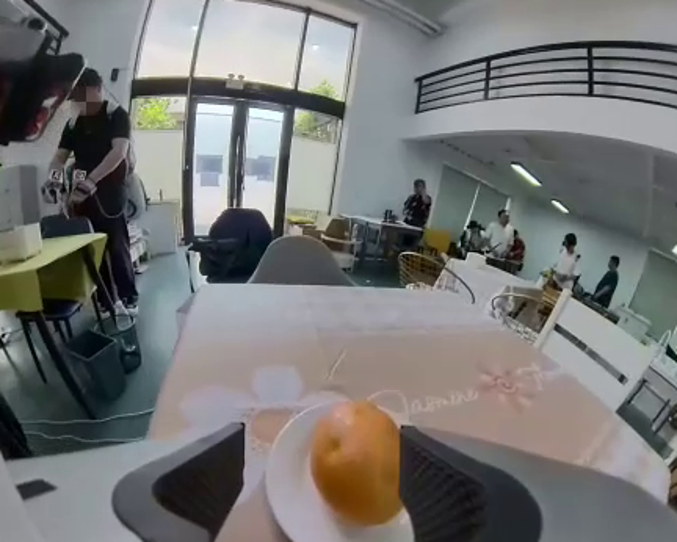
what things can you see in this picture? there's a round fruit on a white plate, a table with a floral cloth, some chairs, a bin, glass doors and several people.
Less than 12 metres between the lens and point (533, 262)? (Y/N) Y
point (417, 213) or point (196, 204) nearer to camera Point (196, 204) is closer.
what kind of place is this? a big indoor room with tall windows
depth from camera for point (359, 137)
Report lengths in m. It's about 4.1 metres away.
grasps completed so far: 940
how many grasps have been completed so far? 940 grasps
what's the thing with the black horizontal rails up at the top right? it's a railing along a balcony or upper level.
